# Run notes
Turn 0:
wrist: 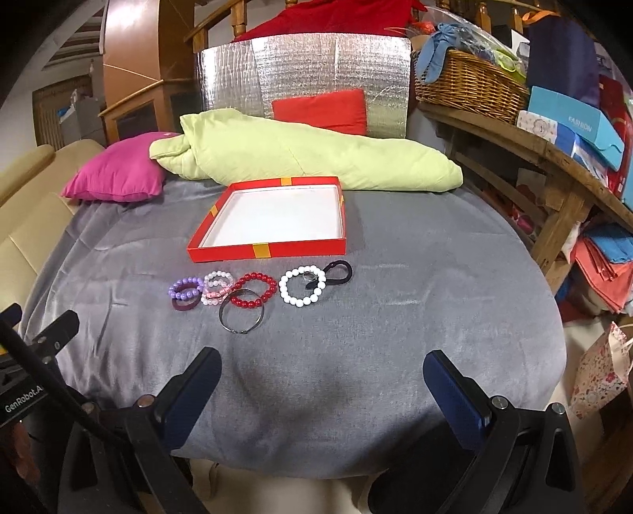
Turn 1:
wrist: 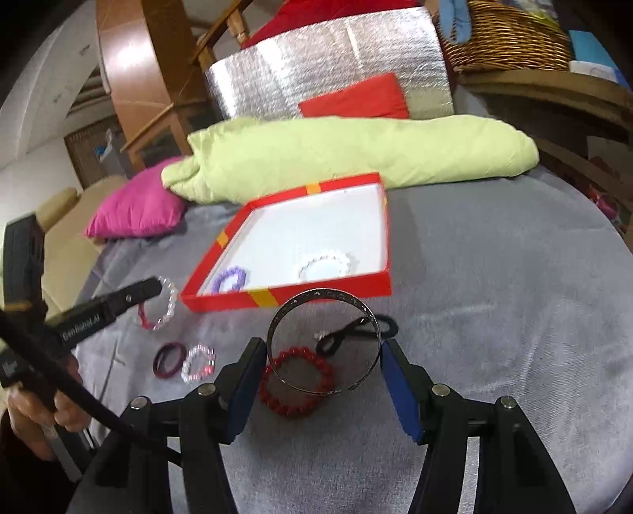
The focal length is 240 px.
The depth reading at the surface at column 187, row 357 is 23.3 cm.
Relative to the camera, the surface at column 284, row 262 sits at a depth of 30.5 cm.
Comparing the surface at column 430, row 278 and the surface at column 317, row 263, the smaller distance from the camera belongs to the surface at column 430, row 278.
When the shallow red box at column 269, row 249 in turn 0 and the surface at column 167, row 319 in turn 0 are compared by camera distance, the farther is the shallow red box at column 269, row 249 in turn 0.
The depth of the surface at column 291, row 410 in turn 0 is 22.4 cm.
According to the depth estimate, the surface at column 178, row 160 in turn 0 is 53.4 cm from the camera.
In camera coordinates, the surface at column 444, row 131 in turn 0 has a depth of 92.8 cm.
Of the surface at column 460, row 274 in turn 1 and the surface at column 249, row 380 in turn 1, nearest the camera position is the surface at column 249, row 380 in turn 1.
